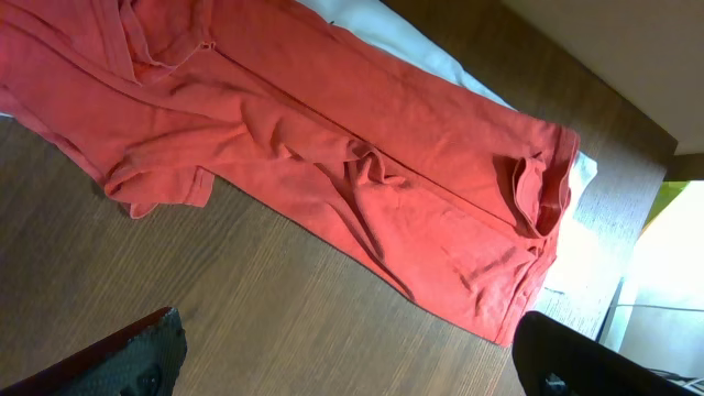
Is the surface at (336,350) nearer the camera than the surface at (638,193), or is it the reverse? The surface at (336,350).
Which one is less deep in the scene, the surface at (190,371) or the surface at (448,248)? The surface at (190,371).
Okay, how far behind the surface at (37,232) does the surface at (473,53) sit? ~84 mm.
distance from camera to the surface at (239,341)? ~295 mm.
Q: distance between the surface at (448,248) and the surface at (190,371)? ~244 mm.
